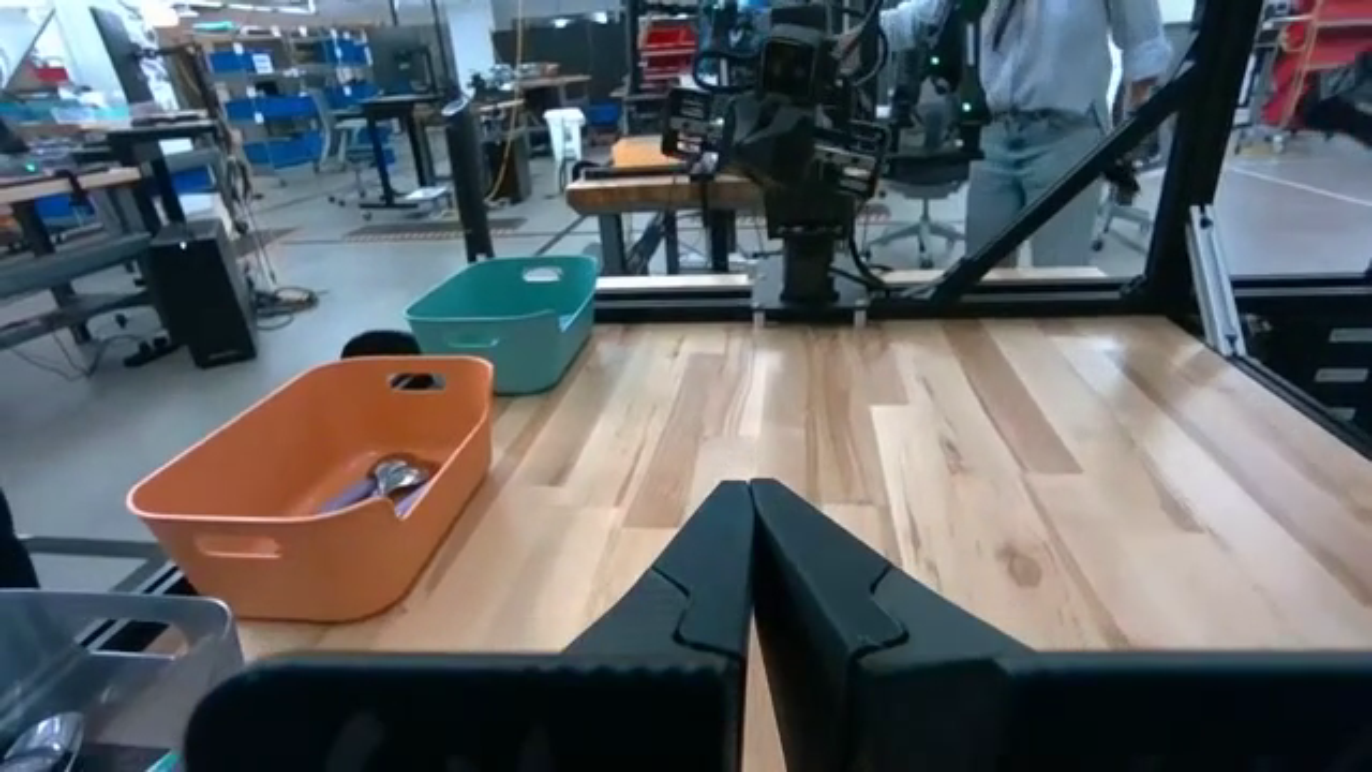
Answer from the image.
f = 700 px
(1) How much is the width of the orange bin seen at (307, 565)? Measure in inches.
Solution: 8.1 inches.
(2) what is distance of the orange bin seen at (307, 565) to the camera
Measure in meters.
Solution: 0.352 meters.
